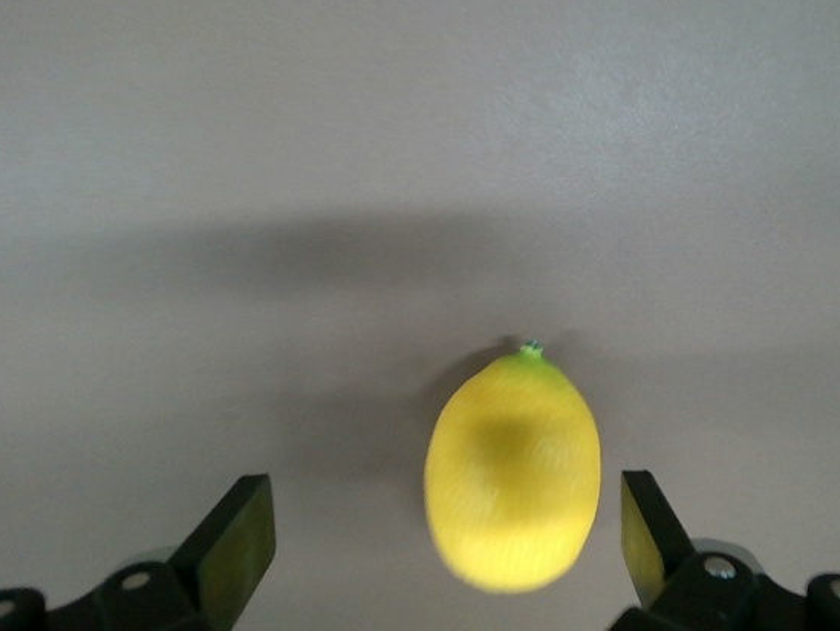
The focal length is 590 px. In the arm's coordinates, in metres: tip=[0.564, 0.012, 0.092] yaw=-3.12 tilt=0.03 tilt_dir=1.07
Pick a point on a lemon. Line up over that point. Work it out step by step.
Lemon: at (511, 461)
Spot straight below the gripper: (459, 403)
Gap right in the picture ≈ 0.019 m
Gap up in the picture ≈ -0.014 m
Picture right, in the arm's axes = (cos(yaw), sin(yaw)) = (cos(-3.12), sin(-3.12)) = (-1.000, -0.022)
Picture up, in the arm's axes = (-sin(yaw), cos(yaw)) = (0.022, -1.000)
Move = gap right × picture right + gap up × picture up = 0.019 × (-1.000, -0.022) + (-0.014) × (0.022, -1.000) = (-0.019, 0.014) m
New position = tip + move = (0.564, 0.012) + (-0.019, 0.014) = (0.545, 0.026) m
Distance to move = √((-0.019)² + 0.014²) = 0.024 m
Lined up already (within 0.02 m)? 0.024 ≥ 0.02, so no
